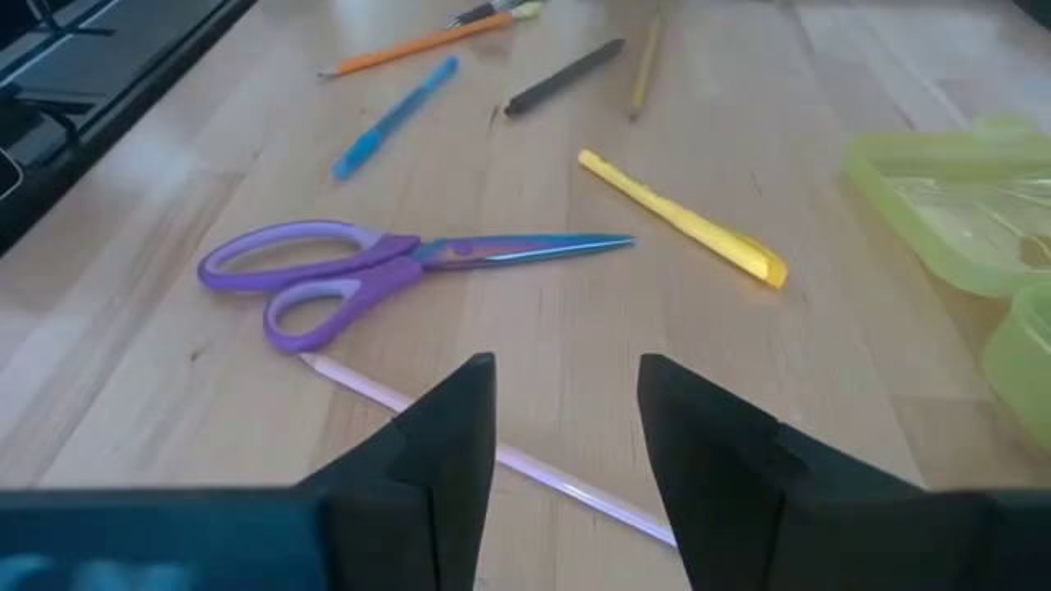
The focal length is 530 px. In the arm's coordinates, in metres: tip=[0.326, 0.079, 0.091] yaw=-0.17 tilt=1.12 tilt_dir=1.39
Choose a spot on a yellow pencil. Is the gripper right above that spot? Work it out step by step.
Yellow pencil: at (644, 68)
Going straight down, the gripper lands at: (552, 544)
Offset right in the image: about 0.081 m
Offset up in the image: about 0.338 m
Image right, in the arm's axes = (cos(yaw), sin(yaw)) = (cos(-0.17), sin(-0.17)) = (0.986, -0.169)
Image up, in the arm's axes = (-sin(yaw), cos(yaw)) = (0.169, 0.986)
Move = offset right * image right + offset up * image up = 0.081 * (0.986, -0.169) + 0.338 * (0.169, 0.986) = (0.137, 0.320) m
New position = tip + move = (0.326, 0.079) + (0.137, 0.320) = (0.463, 0.399) m
Length of the move = sqrt(0.137^2 + 0.320^2) = 0.348 m
Lined up (within 0.02 m)? 0.348 >= 0.02, so no
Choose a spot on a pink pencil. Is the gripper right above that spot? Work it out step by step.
Pink pencil: at (340, 375)
Going straight down, the gripper lands at: (552, 544)
Offset right in the image: about -0.086 m
Offset up in the image: about 0.065 m
Image right, in the arm's axes = (cos(yaw), sin(yaw)) = (cos(-0.17), sin(-0.17)) = (0.986, -0.169)
Image up, in the arm's axes = (-sin(yaw), cos(yaw)) = (0.169, 0.986)
Move = offset right * image right + offset up * image up = -0.086 * (0.986, -0.169) + 0.065 * (0.169, 0.986) = (-0.074, 0.079) m
New position = tip + move = (0.326, 0.079) + (-0.074, 0.079) = (0.252, 0.158) m
Length of the move = sqrt((-0.074)^2 + 0.079^2) = 0.108 m
Lined up (within 0.02 m)? 0.108 >= 0.02, so no
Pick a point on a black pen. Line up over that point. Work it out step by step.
Black pen: at (608, 51)
Going straight down, the gripper lands at: (552, 544)
Offset right in the image: about 0.056 m
Offset up in the image: about 0.362 m
Image right, in the arm's axes = (cos(yaw), sin(yaw)) = (cos(-0.17), sin(-0.17)) = (0.986, -0.169)
Image up, in the arm's axes = (-sin(yaw), cos(yaw)) = (0.169, 0.986)
Move = offset right * image right + offset up * image up = 0.056 * (0.986, -0.169) + 0.362 * (0.169, 0.986) = (0.116, 0.347) m
New position = tip + move = (0.326, 0.079) + (0.116, 0.347) = (0.442, 0.426) m
Length of the move = sqrt(0.116^2 + 0.347^2) = 0.366 m
Already lined up (within 0.02 m)? 0.366 >= 0.02, so no
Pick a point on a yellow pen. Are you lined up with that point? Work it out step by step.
Yellow pen: at (746, 253)
Going straight down, the gripper lands at: (552, 544)
Offset right in the image: about 0.101 m
Offset up in the image: about 0.134 m
Image right, in the arm's axes = (cos(yaw), sin(yaw)) = (cos(-0.17), sin(-0.17)) = (0.986, -0.169)
Image up, in the arm's axes = (-sin(yaw), cos(yaw)) = (0.169, 0.986)
Move = offset right * image right + offset up * image up = 0.101 * (0.986, -0.169) + 0.134 * (0.169, 0.986) = (0.122, 0.115) m
New position = tip + move = (0.326, 0.079) + (0.122, 0.115) = (0.448, 0.194) m
Length of the move = sqrt(0.122^2 + 0.115^2) = 0.168 m
Lined up (within 0.02 m)? 0.168 >= 0.02, so no
